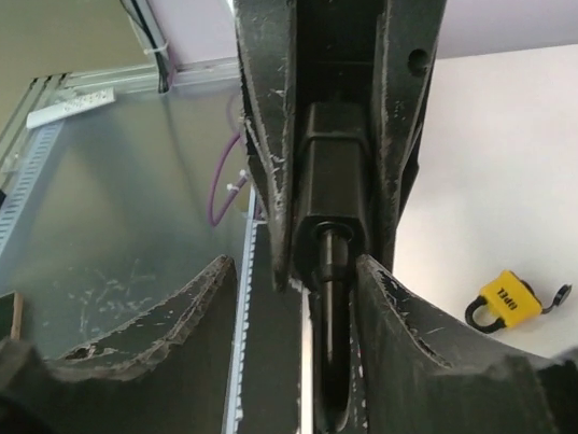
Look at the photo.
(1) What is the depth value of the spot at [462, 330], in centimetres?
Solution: 8.5 centimetres
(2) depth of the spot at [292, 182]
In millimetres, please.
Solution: 159 millimetres
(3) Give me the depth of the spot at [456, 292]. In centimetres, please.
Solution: 46.8 centimetres
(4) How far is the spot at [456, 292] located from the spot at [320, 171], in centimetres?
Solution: 37.1 centimetres
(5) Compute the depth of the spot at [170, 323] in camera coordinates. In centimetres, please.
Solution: 9.0 centimetres
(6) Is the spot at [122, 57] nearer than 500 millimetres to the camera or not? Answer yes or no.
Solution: No
